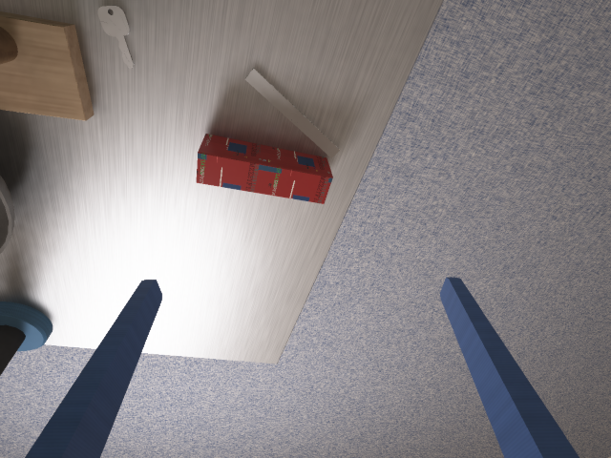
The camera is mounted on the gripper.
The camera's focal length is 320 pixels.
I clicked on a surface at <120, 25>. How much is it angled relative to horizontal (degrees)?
0°
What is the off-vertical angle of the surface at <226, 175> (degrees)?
90°
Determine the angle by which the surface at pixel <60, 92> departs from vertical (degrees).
90°
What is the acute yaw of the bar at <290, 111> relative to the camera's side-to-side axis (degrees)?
44°
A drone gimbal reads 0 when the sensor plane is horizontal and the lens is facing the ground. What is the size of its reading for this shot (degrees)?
38°
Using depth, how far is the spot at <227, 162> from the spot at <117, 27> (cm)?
13.5 centimetres
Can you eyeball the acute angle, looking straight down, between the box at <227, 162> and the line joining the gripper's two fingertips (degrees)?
14°
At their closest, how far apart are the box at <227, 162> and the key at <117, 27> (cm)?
7.9 centimetres
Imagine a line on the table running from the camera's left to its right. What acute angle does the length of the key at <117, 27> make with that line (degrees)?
87°
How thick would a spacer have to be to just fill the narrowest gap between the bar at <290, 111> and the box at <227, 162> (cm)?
0.4 centimetres
